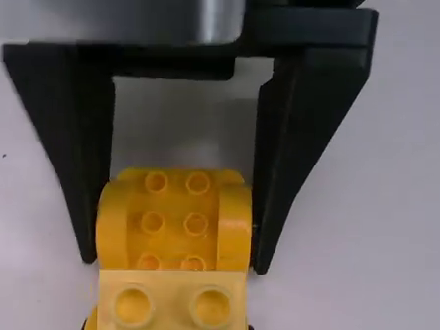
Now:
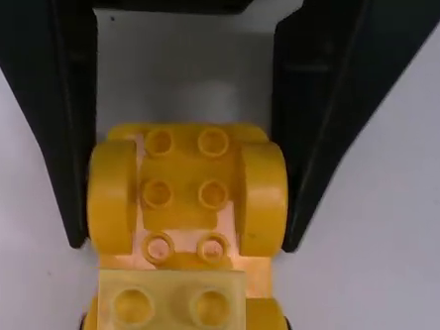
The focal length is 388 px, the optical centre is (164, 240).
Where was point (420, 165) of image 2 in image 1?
[404, 159]
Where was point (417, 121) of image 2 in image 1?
[399, 124]
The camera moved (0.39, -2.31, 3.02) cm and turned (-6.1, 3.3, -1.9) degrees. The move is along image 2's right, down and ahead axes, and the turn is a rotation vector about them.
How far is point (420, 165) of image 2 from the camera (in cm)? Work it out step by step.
Match in image 1: (404, 159)
Lens distortion: small
Corrected for the turn = (404, 159) rotated by (6.1, -3.3, 1.9) degrees = (383, 126)
Disparity in y = 126 - 165 = -39 px
Pixels from centre = 126 - 240 = -114 px
Depth = (focal length × move down - pixels from centre × move ahead) / disparity = (388 × (-2.31) - (-114) × 3.02) / (-39) = (-896.28 - (-344.28)) / (-39) = -552 / (-39) = 14.2 cm
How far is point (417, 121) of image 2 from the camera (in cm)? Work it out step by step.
Match in image 1: (399, 124)
Lens distortion: small
Corrected for the turn = (399, 124) rotated by (6.1, -3.3, 1.9) degrees = (382, 90)
Disparity in x = 382 - 417 = -35 px
Pixels from centre = 382 - 164 = 218 px
Depth = (focal length × move right - pixels from centre × move ahead) / disparity = (388 × 0.39 - 218 × 3.02) / (-35) = (151.32 - 658.36) / (-35) = -507.04 / (-35) = 14.5 cm
